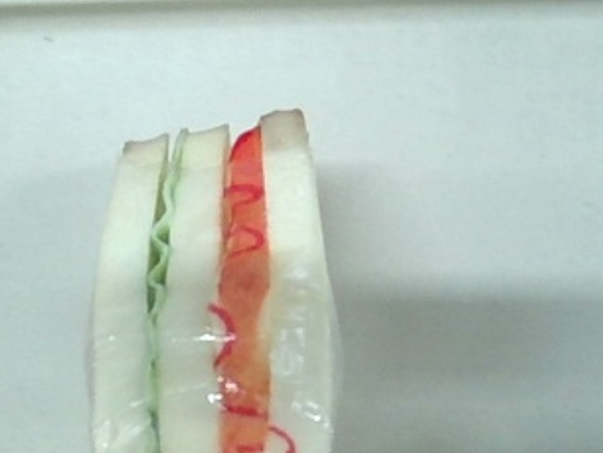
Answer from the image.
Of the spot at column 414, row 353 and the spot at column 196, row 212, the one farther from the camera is the spot at column 414, row 353.
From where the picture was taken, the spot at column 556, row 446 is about 261 millimetres away.
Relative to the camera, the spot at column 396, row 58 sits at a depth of 252 millimetres.
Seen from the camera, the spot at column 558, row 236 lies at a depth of 255 millimetres.
